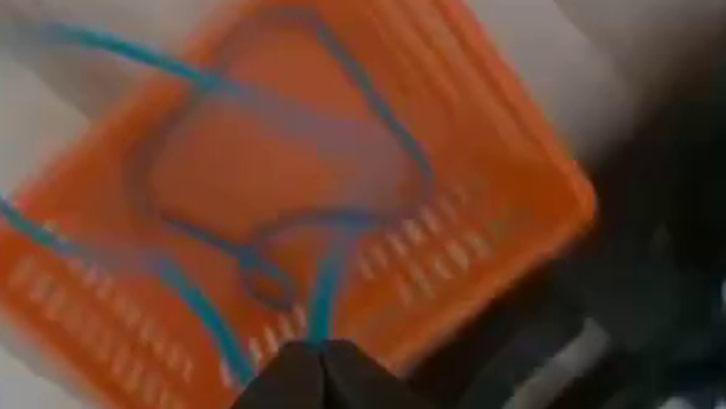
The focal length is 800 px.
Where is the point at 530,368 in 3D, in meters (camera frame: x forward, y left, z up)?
(0.294, -0.058, -0.058)

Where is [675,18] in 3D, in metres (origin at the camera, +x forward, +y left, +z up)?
(0.288, -0.103, 0.062)

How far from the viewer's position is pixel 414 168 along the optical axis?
28.6 cm

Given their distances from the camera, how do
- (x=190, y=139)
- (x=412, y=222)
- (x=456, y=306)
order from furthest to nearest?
1. (x=412, y=222)
2. (x=190, y=139)
3. (x=456, y=306)

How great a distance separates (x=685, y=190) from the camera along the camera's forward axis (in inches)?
10.67

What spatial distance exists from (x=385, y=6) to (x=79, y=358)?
145 millimetres

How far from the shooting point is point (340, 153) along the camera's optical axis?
280mm

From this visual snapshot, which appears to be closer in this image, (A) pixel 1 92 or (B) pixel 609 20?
(A) pixel 1 92

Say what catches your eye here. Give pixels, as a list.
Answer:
- thin blue band [193,193]

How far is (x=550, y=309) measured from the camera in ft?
0.959

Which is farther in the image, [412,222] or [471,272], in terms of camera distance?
[412,222]

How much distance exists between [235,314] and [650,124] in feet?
0.515

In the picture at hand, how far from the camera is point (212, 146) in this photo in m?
0.270

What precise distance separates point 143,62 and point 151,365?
0.100m

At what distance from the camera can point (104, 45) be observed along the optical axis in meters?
0.252

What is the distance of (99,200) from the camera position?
0.877 ft

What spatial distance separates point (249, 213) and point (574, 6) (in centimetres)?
12.8

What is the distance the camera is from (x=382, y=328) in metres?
0.264
